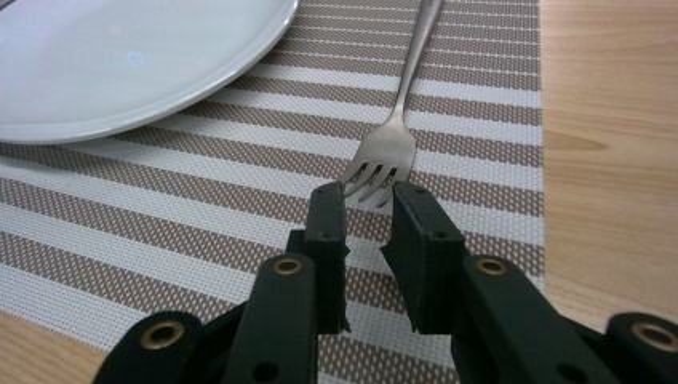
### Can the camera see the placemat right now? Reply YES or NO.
YES

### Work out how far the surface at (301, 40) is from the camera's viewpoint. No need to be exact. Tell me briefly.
About 199 mm from the camera.

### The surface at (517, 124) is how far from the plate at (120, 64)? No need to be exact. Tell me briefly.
Roughly 213 mm in a straight line.

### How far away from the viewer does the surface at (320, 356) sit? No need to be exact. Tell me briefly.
I'd say 104 mm.

